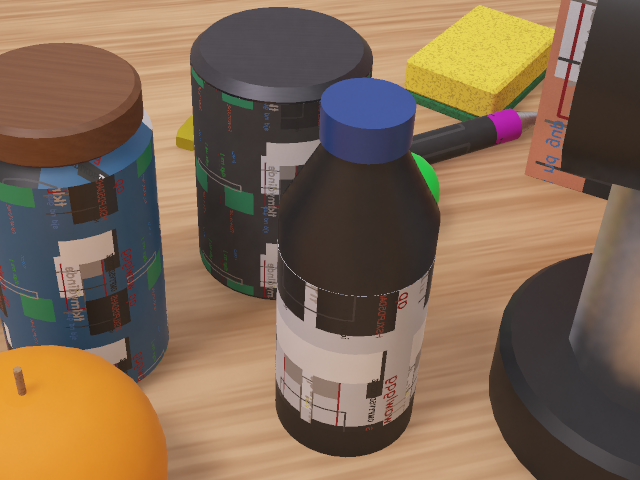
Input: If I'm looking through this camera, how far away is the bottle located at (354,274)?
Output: around 32.1 centimeters
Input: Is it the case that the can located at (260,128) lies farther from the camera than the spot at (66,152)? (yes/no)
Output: yes
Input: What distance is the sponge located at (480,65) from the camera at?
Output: around 56.2 centimeters
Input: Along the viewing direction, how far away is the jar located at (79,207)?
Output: around 33.2 centimeters
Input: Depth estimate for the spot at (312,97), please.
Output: around 37.8 centimeters
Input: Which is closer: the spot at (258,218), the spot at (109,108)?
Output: the spot at (109,108)
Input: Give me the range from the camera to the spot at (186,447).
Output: around 38.2 centimeters
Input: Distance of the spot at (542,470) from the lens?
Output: around 36.7 centimeters
